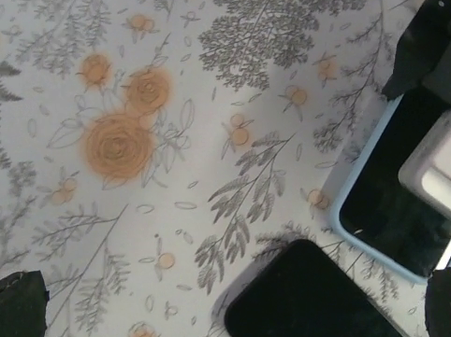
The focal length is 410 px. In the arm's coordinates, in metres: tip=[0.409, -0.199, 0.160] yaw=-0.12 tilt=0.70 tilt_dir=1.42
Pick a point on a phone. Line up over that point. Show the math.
Phone: at (305, 323)
Spot straight below the gripper: (228, 271)
Gap right in the image ~ 0.043 m
Gap up in the image ~ -0.029 m
Image right, in the arm's axes = (cos(yaw), sin(yaw)) = (cos(-0.12), sin(-0.12)) = (0.993, -0.120)
Image up, in the arm's axes = (-sin(yaw), cos(yaw)) = (0.120, 0.993)
Move = gap right * image right + gap up * image up = 0.043 * (0.993, -0.120) + (-0.029) * (0.120, 0.993) = (0.039, -0.034) m
Goal = tip + move = (0.409, -0.199) + (0.039, -0.034) = (0.448, -0.233) m
Distance to move = sqrt(0.039**2 + (-0.034)**2) = 0.052 m
Lined up already (within 0.02 m)? 0.052 >= 0.02, so no
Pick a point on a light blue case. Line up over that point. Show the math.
Light blue case: at (407, 274)
Spot straight below the gripper: (228, 271)
Gap right in the image ~ 0.104 m
Gap up in the image ~ -0.004 m
Image right, in the arm's axes = (cos(yaw), sin(yaw)) = (cos(-0.12), sin(-0.12)) = (0.993, -0.120)
Image up, in the arm's axes = (-sin(yaw), cos(yaw)) = (0.120, 0.993)
Move = gap right * image right + gap up * image up = 0.104 * (0.993, -0.120) + (-0.004) * (0.120, 0.993) = (0.103, -0.016) m
Goal = tip + move = (0.409, -0.199) + (0.103, -0.016) = (0.512, -0.215) m
Distance to move = sqrt(0.103**2 + (-0.016)**2) = 0.104 m
Lined up already (within 0.02 m)? 0.104 >= 0.02, so no
